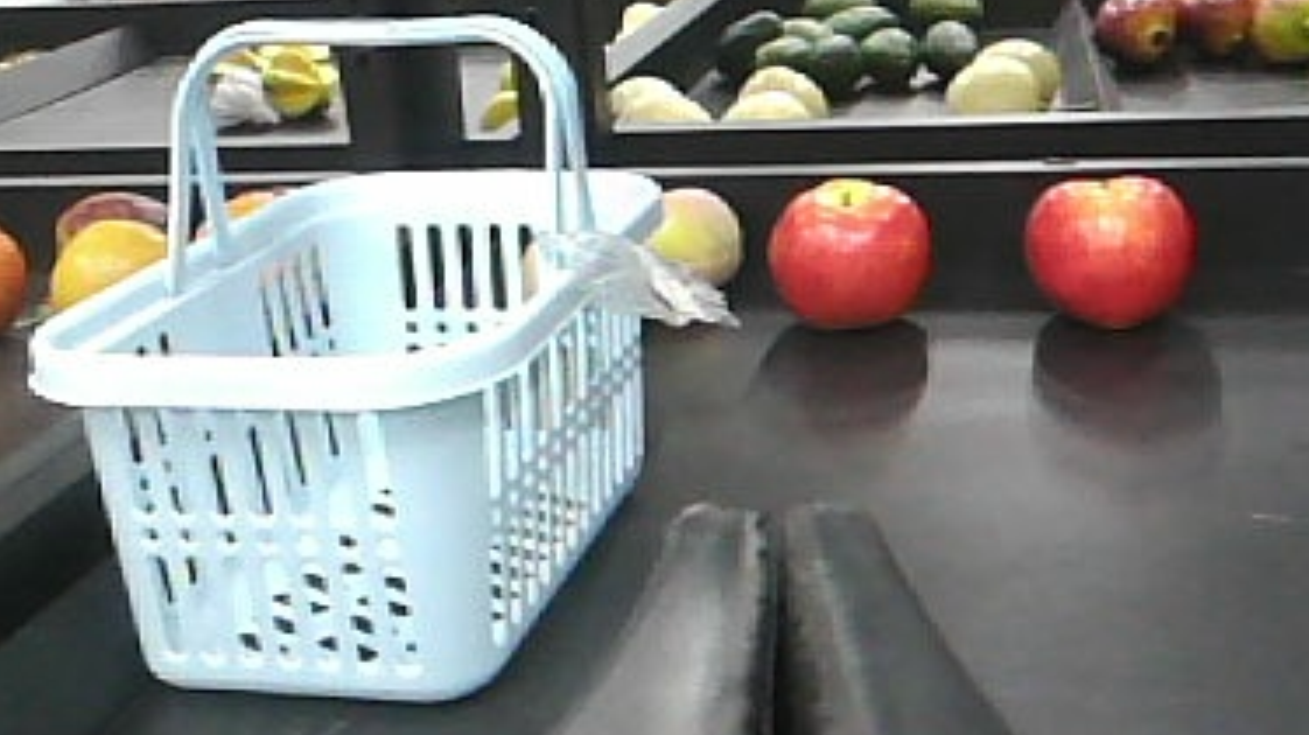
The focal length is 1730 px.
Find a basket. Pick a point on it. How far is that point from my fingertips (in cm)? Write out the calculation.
Where the fingertips would meet: pixel (768, 641), depth ≈ 12.0 cm
Basket: pixel (369, 418), depth ≈ 63.1 cm
Forward = object depth - fingertip depth = 63.1 - 12.0 = 51.1 cm
Right of the fingertips ≈ -14.5 cm
Down from the fingertips ≈ 4.6 cm
Total distance = sqrt(forward^2 + right^2 + down^2) = sqrt(51.1^2 + (-14.5)^2 + 4.6^2) = 53.3 cm
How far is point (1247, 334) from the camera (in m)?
1.006
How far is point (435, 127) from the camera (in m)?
1.285
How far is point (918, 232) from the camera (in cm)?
104.7
